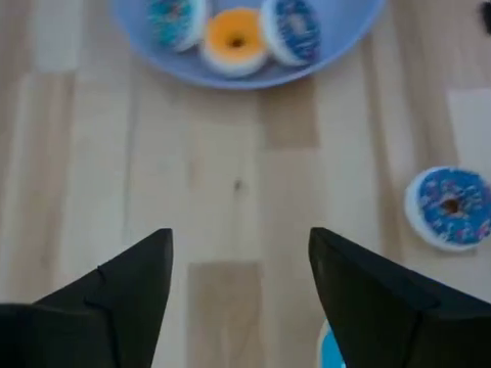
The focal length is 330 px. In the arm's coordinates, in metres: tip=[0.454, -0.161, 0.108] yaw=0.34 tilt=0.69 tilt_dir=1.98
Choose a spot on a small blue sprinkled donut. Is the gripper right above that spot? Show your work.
Small blue sprinkled donut: at (452, 208)
Where the gripper would land: (242, 273)
Error right in the picture ≈ 0.121 m
Error up in the picture ≈ 0.033 m
Picture right, in the arm's axes = (cos(yaw), sin(yaw)) = (cos(0.34), sin(0.34)) = (0.943, 0.333)
Picture up, in the arm's axes = (-sin(yaw), cos(yaw)) = (-0.333, 0.943)
Move = error right × picture right + error up × picture up = 0.121 × (0.943, 0.333) + 0.033 × (-0.333, 0.943) = (0.103, 0.071) m
Goal = tip + move = (0.454, -0.161) + (0.103, 0.071) = (0.557, -0.090) m
Distance to move = √(0.103² + 0.071²) = 0.125 m
Lined up (within 0.02 m)? 0.125 ≥ 0.02, so no
